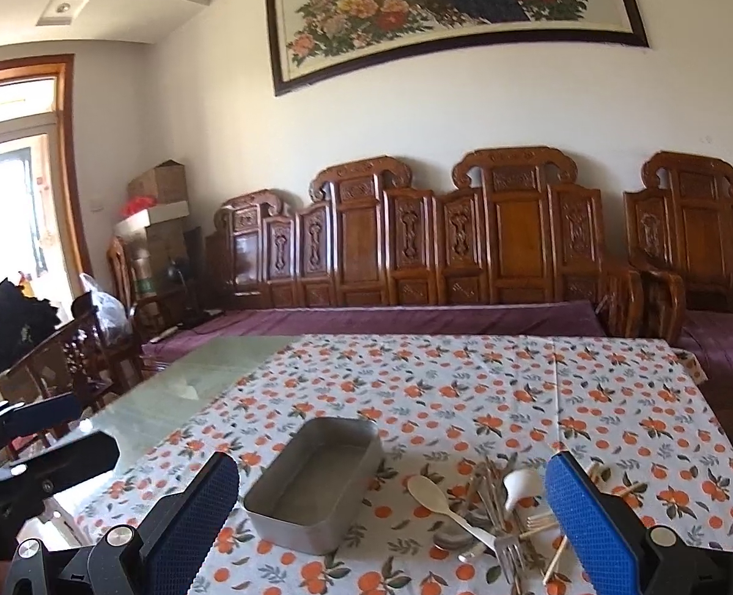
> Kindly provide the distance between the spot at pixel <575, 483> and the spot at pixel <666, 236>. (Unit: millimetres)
approx. 1568 millimetres
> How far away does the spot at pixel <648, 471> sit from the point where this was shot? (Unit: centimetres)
approx. 35.4 centimetres
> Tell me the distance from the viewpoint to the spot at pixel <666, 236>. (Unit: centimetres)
approx. 113.3 centimetres
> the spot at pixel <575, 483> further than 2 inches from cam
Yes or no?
yes
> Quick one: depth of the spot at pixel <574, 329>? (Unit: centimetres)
approx. 108.9 centimetres
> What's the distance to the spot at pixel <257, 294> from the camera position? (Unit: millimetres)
approx. 2021 millimetres
